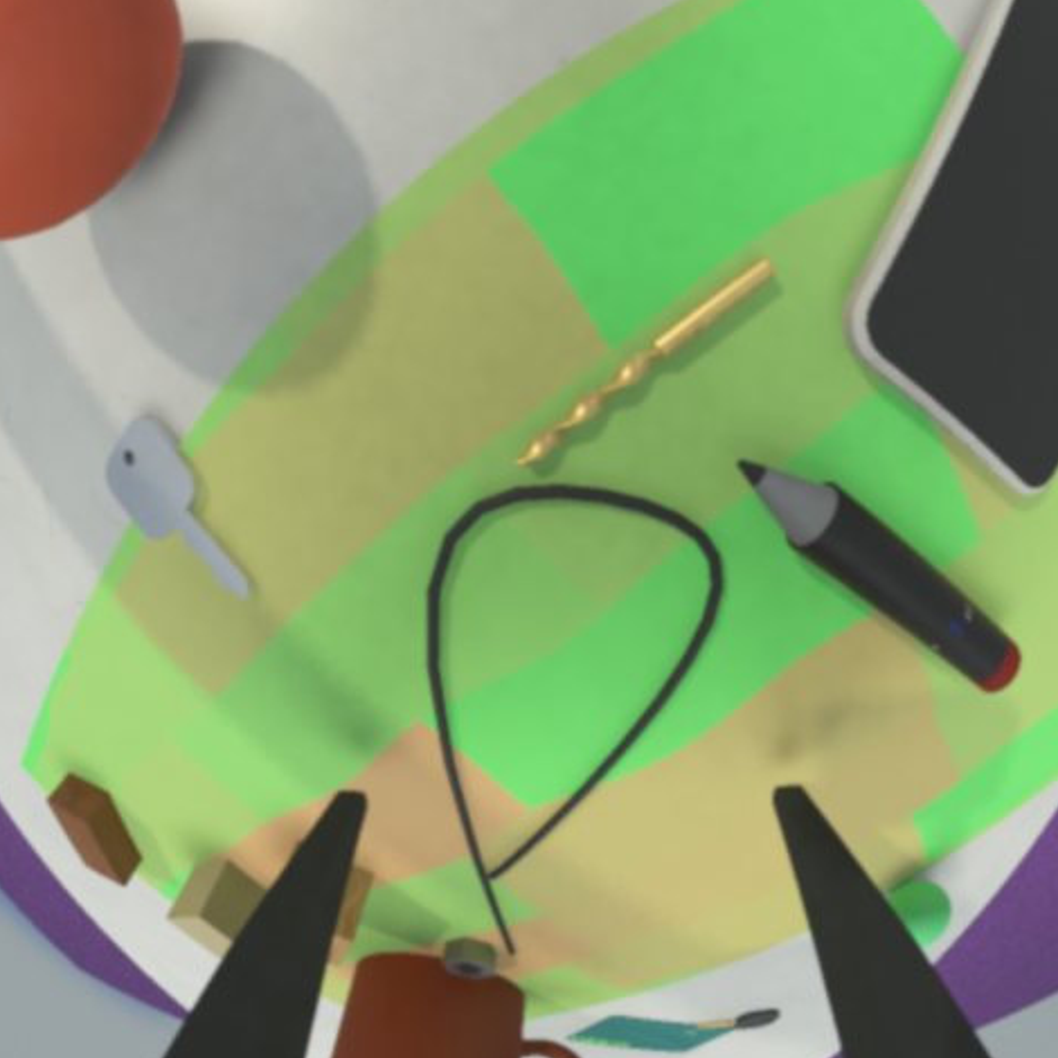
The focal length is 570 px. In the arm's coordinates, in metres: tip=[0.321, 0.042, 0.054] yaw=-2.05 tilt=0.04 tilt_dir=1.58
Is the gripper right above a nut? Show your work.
Nut: at (469, 953)
Going straight down, the gripper lands at: (571, 776)
Gap right in the image ~ -0.040 m
Gap up in the image ~ -0.099 m
Image right, in the arm's axes = (cos(yaw), sin(yaw)) = (cos(-2.05), sin(-2.05)) = (-0.461, -0.887)
Image up, in the arm's axes = (-sin(yaw), cos(yaw)) = (0.887, -0.461)
Move = gap right * image right + gap up * image up = -0.040 * (-0.461, -0.887) + (-0.099) * (0.887, -0.461) = (-0.069, 0.081) m
Goal = tip + move = (0.321, 0.042) + (-0.069, 0.081) = (0.252, 0.123) m
Distance to move = sqrt((-0.069)**2 + 0.081**2) = 0.106 m
Lined up (within 0.02 m)? 0.106 >= 0.02, so no
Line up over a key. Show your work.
Key: at (167, 496)
Going straight down, the gripper lands at: (571, 776)
Gap right in the image ~ -0.095 m
Gap up in the image ~ 0.081 m
Image right, in the arm's axes = (cos(yaw), sin(yaw)) = (cos(-2.05), sin(-2.05)) = (-0.461, -0.887)
Image up, in the arm's axes = (-sin(yaw), cos(yaw)) = (0.887, -0.461)
Move = gap right * image right + gap up * image up = -0.095 * (-0.461, -0.887) + 0.081 * (0.887, -0.461) = (0.116, 0.047) m
Goal = tip + move = (0.321, 0.042) + (0.116, 0.047) = (0.437, 0.089) m
Distance to move = sqrt(0.116**2 + 0.047**2) = 0.125 m
Lined up before the move (within 0.02 m)? 0.125 >= 0.02, so no
